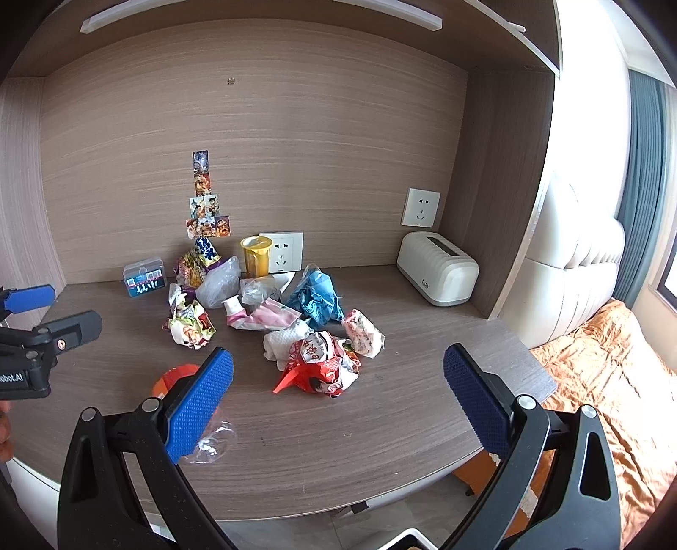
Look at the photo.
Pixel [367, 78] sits 36.4 cm from the camera.
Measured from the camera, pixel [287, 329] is 33.2 cm away.
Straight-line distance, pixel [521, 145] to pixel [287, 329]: 49.3 cm.
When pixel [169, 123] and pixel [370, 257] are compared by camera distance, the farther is pixel [370, 257].
